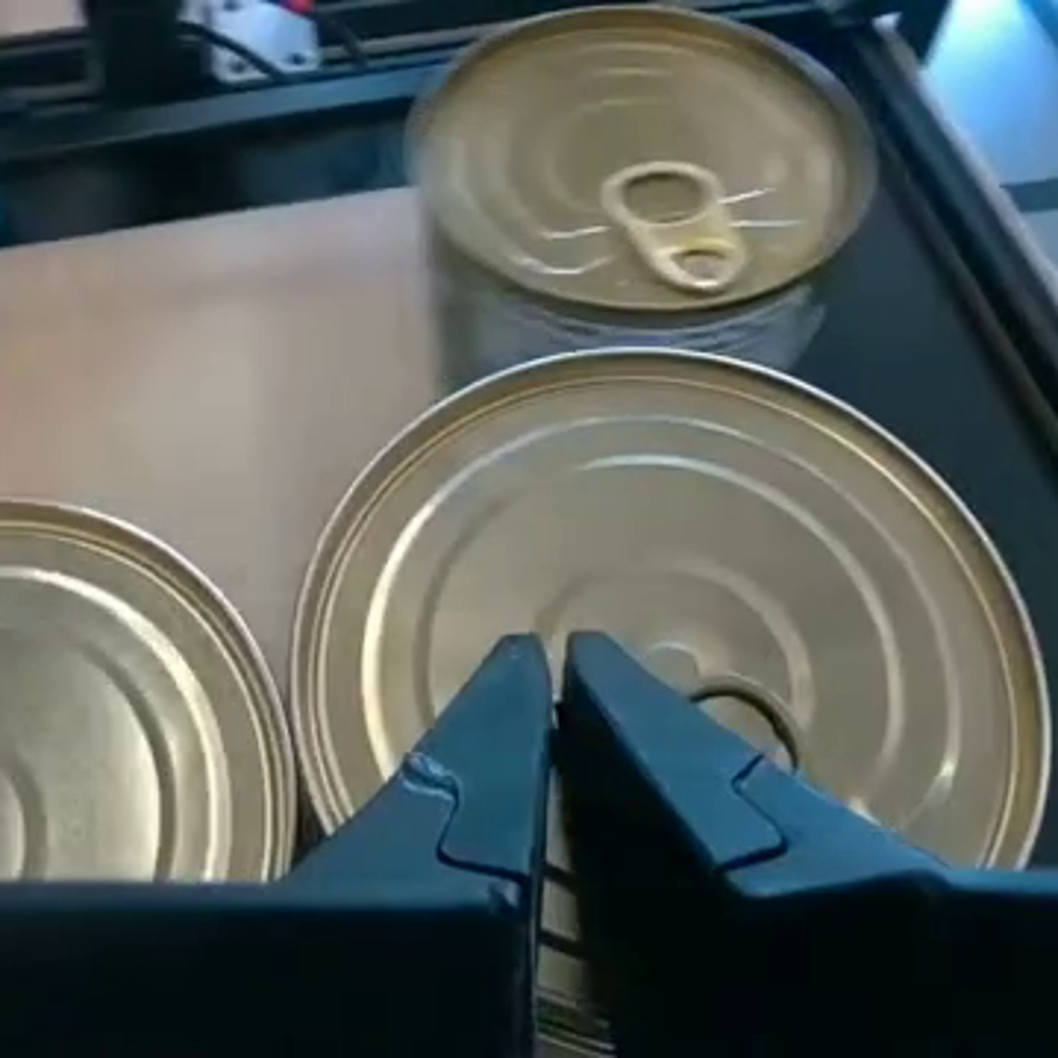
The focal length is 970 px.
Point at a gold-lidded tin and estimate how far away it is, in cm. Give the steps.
Position in the image: (642, 148)
Edge pixels: (420, 195), (872, 182)
Size in pixels = √((872 - 420)² + (195 - 182)²) = 452 px
Physical size ≈ 8.8 cm
Distance = focal length × physical size / size in pixels = 970 × 8.8 / 452 = 18.9 cm
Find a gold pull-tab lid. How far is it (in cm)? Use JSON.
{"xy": [695, 251], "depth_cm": 18.1}
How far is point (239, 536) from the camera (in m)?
0.22
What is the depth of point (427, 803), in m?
0.07
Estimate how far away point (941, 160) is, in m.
0.46
